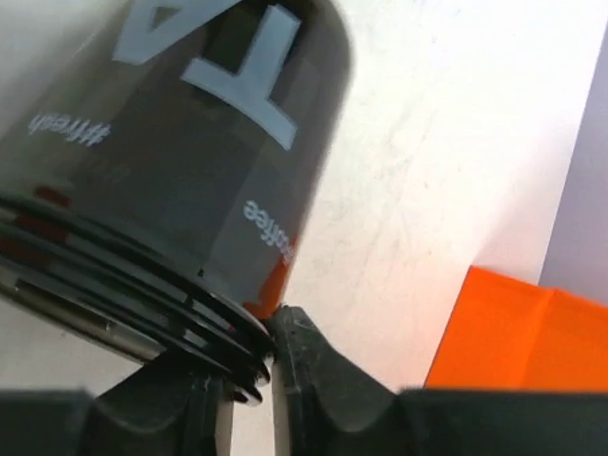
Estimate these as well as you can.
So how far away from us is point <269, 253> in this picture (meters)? 0.115
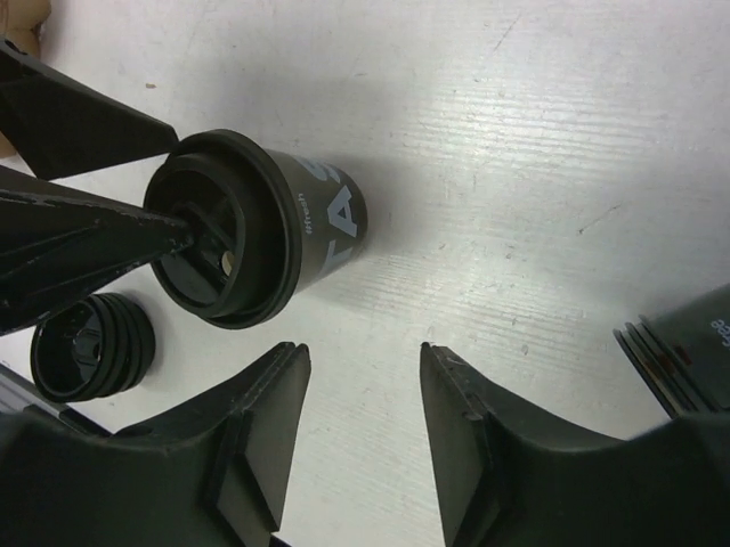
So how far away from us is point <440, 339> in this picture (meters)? 0.260
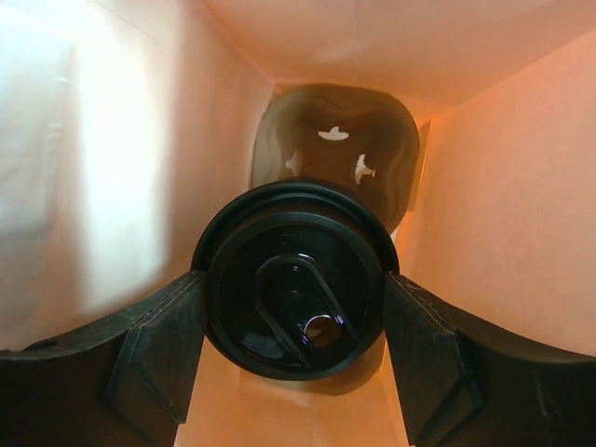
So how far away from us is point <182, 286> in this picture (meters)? 0.126
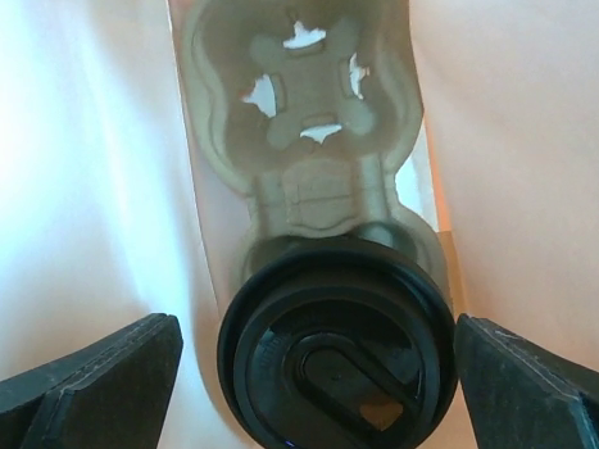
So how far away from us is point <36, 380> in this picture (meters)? 0.093
